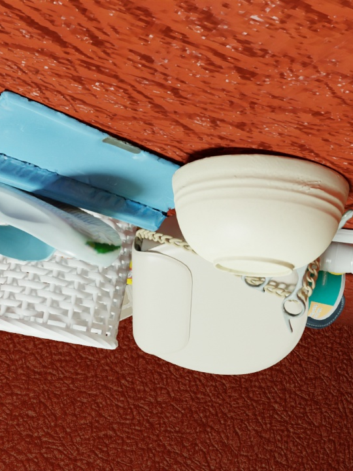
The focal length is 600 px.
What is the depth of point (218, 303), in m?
0.663
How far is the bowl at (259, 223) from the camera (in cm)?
51.1
